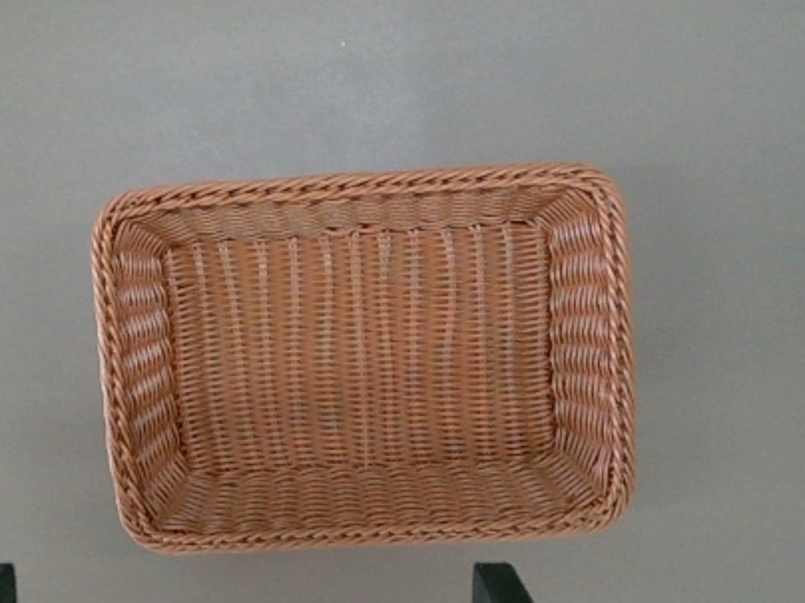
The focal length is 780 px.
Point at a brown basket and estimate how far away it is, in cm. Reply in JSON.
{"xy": [353, 359], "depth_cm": 55.5}
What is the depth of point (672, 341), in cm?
55.1
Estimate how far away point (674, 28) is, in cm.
53.3
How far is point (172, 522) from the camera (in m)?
0.519
